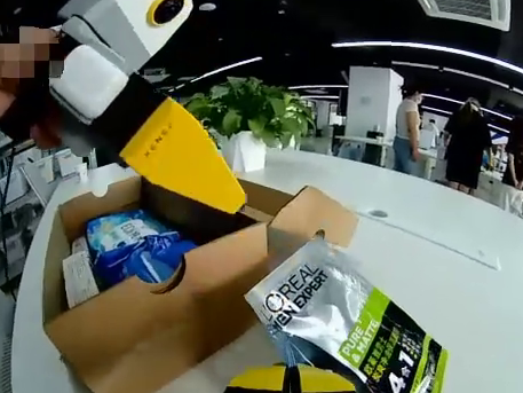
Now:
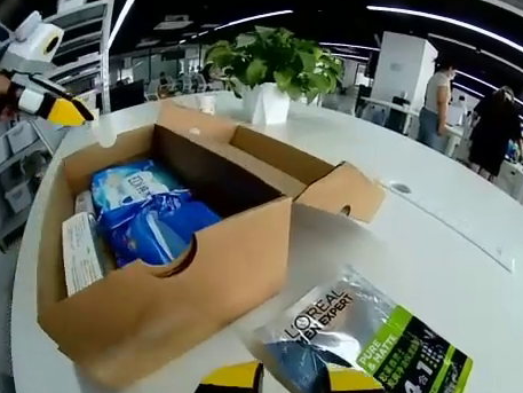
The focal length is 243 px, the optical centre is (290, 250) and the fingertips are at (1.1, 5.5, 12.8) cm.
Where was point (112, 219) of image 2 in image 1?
[108, 259]
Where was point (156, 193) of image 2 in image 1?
[147, 235]
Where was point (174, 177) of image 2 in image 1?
[162, 222]
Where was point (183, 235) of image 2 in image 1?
[174, 265]
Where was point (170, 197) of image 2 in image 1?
[160, 237]
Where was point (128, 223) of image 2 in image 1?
[124, 263]
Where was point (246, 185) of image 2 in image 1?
[227, 221]
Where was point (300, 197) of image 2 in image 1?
[273, 222]
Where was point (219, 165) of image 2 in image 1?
[201, 208]
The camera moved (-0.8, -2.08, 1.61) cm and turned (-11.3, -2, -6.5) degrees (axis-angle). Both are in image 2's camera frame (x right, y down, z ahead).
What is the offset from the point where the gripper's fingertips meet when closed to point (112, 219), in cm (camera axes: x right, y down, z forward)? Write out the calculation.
Match in image 1: (108, 259)
Lens distortion: too large to triangulate
Estimated depth ≈ 17.9 cm
Right of the camera ≈ -16.5 cm
Down from the camera ≈ -2.9 cm
Offset = (right, down, depth) − fingertips = (-16.5, -2.9, 17.9) − (1.1, 5.5, 12.8) = (-17.6, -8.4, 5.1) cm
Would the fingertips close on that exact spot? no
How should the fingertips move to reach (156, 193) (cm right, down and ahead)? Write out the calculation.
Match in image 1: (147, 235)
Lens distortion: too large to triangulate
Estimated depth ≈ 23.6 cm
Right of the camera ≈ -15.0 cm
Down from the camera ≈ -6.4 cm
Offset = (right, down, depth) − fingertips = (-15.0, -6.4, 23.6) − (1.1, 5.5, 12.8) = (-16.1, -11.9, 10.8) cm
Would the fingertips close on that exact spot? no
